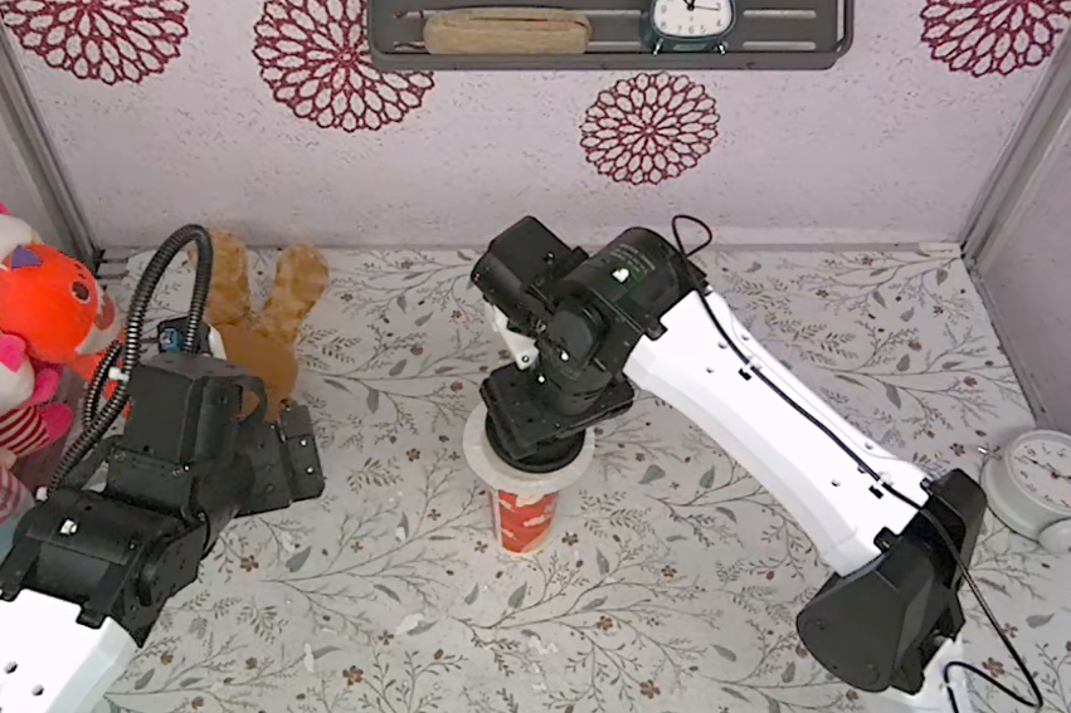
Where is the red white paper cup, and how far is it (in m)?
(525, 525), 0.899 m
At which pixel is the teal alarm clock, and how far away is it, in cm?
(690, 1), 91.5 cm
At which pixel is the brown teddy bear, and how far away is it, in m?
(262, 326), 1.054 m
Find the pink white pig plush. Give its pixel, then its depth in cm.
(19, 395), 88.7 cm
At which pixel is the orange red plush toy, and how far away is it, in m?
(28, 291), 0.884 m
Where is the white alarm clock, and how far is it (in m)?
(1061, 492), 0.964 m
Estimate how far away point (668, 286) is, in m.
0.571
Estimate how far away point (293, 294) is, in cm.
105.7
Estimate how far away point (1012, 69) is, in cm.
108.9
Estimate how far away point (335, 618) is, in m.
0.923
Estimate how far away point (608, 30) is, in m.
0.941
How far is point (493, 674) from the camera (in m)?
0.887
